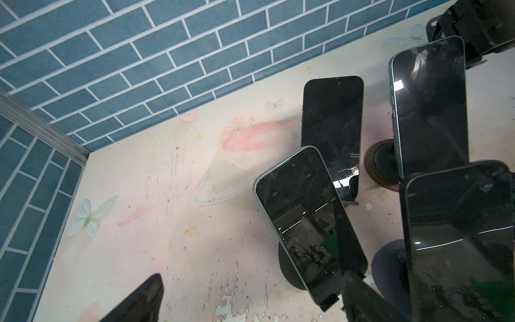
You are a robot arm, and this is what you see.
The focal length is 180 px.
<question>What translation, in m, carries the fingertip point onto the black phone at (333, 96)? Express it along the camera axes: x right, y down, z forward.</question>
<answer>(0.107, -0.145, 0.136)</answer>
